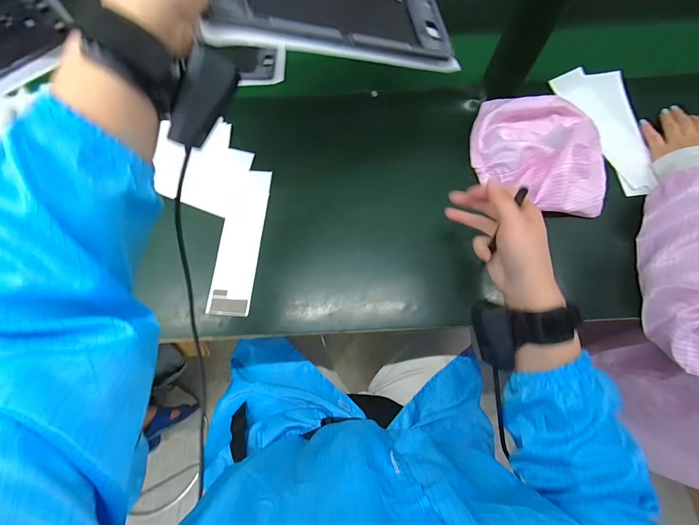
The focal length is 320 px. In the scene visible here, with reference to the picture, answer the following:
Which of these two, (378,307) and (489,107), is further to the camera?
(489,107)

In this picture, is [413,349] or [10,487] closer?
[10,487]

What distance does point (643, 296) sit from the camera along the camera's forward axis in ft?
1.369

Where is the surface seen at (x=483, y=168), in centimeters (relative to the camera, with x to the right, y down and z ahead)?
(19.9, -14.0, 47.9)

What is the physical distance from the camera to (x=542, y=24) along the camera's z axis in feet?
1.410

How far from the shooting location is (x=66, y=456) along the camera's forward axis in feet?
0.569

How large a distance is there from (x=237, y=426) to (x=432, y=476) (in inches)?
13.33

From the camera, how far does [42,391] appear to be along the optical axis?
0.570 feet

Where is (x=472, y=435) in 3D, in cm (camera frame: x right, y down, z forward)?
(18.7, 26.3, 49.1)

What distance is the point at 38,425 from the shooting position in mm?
168

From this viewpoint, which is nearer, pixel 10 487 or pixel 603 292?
pixel 10 487

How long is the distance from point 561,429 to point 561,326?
9.7 centimetres

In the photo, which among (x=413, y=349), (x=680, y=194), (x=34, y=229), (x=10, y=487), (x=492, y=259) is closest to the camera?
(x=10, y=487)

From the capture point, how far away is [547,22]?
1.395ft

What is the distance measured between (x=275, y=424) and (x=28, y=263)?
35.9 cm

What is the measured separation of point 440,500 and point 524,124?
20.72 inches

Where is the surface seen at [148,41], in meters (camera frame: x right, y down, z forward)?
(-0.127, -0.139, 0.203)

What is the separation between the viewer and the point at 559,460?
307mm

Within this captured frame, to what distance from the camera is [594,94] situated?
1.732 feet

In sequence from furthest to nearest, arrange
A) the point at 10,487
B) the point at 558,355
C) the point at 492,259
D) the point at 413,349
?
the point at 413,349, the point at 492,259, the point at 558,355, the point at 10,487

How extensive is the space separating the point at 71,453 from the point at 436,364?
0.500 meters

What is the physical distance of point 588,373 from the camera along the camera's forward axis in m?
0.312

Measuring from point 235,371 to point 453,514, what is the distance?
1.450 ft
